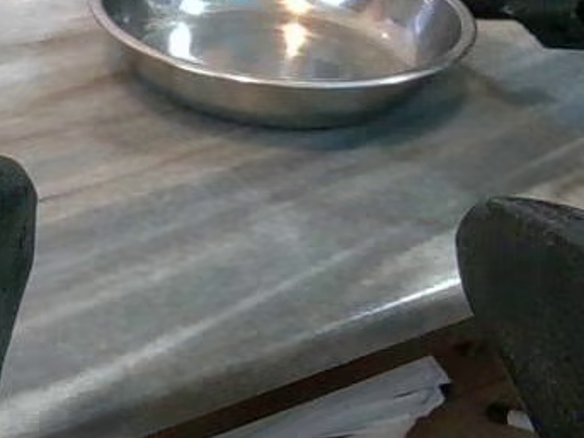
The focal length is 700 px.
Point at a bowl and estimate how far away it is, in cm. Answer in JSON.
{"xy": [268, 36], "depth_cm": 31.7}
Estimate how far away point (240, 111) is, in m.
0.246
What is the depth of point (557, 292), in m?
0.081
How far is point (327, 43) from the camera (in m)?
0.313
